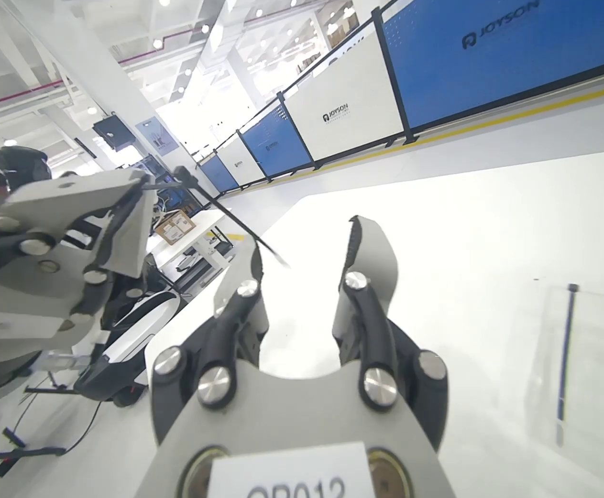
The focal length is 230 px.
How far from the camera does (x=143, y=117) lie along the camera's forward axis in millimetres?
4748

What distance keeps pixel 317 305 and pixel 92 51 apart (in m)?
6.944

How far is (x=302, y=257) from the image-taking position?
0.439 metres

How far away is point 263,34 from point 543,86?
19.106 ft

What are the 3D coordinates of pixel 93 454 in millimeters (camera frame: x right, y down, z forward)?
(-1352, 1338, 1460)

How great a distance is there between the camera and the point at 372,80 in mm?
1957

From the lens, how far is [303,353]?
276 millimetres

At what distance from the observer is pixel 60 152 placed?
16.634 feet

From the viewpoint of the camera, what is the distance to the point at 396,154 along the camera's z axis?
2.072m

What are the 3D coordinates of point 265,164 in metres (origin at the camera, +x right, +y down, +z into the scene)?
(-0.597, -1.485, 3.664)

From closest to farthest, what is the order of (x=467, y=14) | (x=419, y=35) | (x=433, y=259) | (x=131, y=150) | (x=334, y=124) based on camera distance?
(x=433, y=259) → (x=467, y=14) → (x=419, y=35) → (x=334, y=124) → (x=131, y=150)

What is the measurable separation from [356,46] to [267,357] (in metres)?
2.573

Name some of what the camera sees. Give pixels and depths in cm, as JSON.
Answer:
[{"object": "white table", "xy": [474, 212], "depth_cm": 29.2}]

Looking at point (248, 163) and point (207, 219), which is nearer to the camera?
point (207, 219)

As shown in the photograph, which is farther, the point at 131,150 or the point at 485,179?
the point at 131,150

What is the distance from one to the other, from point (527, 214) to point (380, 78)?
2.330 meters

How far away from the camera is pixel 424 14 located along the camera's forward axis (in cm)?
148.0

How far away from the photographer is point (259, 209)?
3.048 metres
